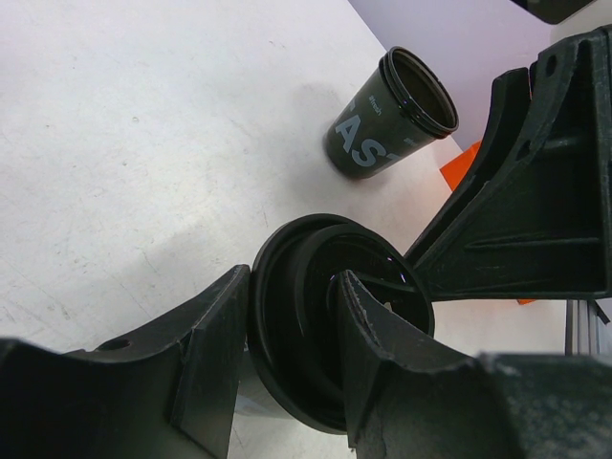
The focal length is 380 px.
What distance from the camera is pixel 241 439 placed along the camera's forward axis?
20.1 cm

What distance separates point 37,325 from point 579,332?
2.242ft

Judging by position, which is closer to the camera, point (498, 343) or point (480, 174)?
point (480, 174)

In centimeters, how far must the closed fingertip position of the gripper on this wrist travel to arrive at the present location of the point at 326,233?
2.2

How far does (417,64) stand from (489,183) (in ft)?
0.722

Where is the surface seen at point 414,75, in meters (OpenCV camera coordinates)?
(0.098, -0.140, 0.331)

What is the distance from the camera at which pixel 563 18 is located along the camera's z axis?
171 mm

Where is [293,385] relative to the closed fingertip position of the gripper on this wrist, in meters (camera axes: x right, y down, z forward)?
(0.001, 0.034, -0.023)

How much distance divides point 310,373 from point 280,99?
0.282 m

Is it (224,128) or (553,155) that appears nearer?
(553,155)

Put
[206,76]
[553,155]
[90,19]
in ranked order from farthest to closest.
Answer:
[206,76], [90,19], [553,155]

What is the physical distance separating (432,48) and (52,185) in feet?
2.016

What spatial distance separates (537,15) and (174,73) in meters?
0.233

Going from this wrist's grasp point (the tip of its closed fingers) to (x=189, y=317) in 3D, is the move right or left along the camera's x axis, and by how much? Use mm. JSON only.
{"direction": "left", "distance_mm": 23}

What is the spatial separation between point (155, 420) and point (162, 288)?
0.521 ft

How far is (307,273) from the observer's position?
135 millimetres

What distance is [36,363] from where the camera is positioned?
0.037 metres

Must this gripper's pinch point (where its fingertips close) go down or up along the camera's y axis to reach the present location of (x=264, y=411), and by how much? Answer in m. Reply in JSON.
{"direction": "down", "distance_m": 0.085}

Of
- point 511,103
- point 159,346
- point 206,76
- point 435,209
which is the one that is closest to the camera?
point 159,346

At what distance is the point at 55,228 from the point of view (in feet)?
0.616

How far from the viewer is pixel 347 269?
0.149 m

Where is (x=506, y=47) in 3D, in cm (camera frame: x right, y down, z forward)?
(30.8, -28.4, 56.7)

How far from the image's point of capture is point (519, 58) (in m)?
0.559

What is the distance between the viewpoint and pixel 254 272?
0.139 m

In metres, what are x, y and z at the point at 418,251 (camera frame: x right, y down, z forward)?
(0.057, 0.009, 0.187)

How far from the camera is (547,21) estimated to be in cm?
17.6

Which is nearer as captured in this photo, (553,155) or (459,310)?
(553,155)
